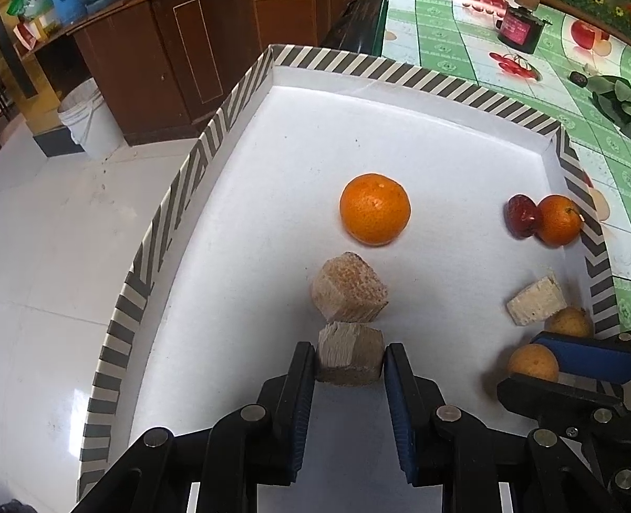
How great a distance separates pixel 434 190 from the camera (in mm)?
180

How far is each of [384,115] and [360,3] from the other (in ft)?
1.077

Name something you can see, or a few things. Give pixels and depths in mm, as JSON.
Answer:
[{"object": "green fruit-print cloth", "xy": [509, 59], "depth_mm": 297}, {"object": "white tray", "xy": [404, 143], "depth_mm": 198}, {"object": "tan wafer block", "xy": [350, 360], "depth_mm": 105}, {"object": "dark jar", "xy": [519, 24], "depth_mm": 281}, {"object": "red date", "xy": [521, 214], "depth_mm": 156}]

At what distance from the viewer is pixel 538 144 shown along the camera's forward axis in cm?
19.8

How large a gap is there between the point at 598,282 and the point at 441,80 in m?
0.165

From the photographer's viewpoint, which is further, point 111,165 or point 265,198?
point 111,165

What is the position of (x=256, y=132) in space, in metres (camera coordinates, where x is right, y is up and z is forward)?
(-0.039, 0.080, 0.196)

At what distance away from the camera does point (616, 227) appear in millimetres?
174

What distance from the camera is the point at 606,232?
17.2 centimetres

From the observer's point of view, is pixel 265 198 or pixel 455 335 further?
pixel 265 198

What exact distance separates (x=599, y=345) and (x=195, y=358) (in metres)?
0.179

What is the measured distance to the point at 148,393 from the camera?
0.400 ft

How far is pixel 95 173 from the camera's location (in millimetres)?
1344

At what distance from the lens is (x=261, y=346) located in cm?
13.7

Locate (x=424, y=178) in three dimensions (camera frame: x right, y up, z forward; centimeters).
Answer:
(6.5, 4.8, 18.4)

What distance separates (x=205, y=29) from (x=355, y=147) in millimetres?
1230

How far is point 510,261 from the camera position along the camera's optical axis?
159 mm

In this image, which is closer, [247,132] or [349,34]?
[247,132]
